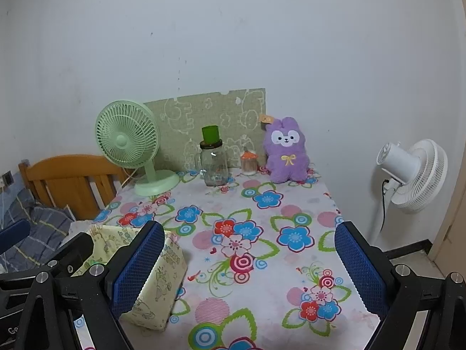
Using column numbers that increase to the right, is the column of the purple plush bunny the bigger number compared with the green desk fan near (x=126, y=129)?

yes

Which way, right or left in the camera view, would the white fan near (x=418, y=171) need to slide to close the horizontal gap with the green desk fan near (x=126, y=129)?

left

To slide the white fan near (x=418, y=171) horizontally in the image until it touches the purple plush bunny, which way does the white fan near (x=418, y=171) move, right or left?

left

